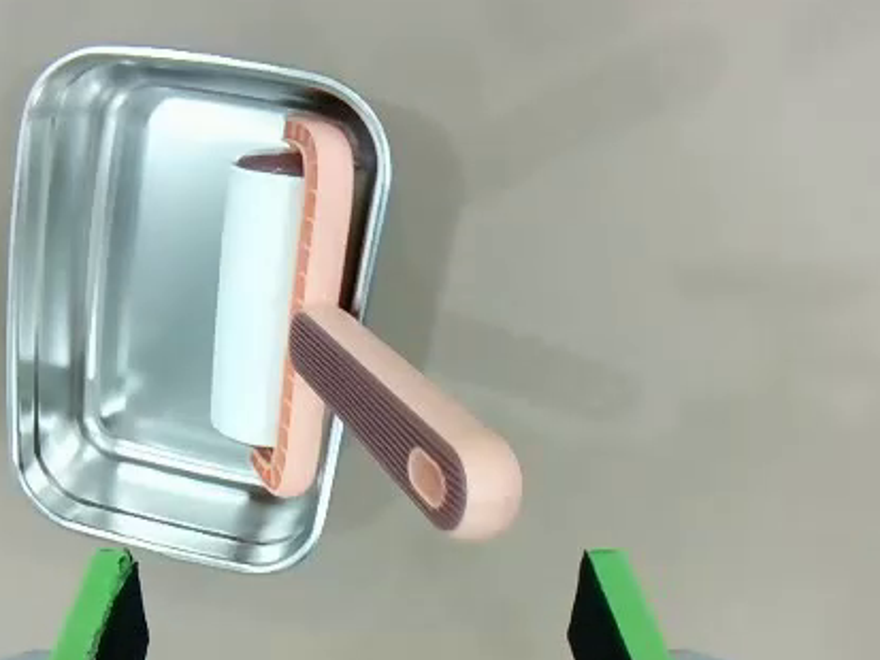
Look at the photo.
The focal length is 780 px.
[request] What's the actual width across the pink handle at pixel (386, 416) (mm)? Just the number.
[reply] 25
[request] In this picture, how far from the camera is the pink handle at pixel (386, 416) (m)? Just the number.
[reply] 0.194
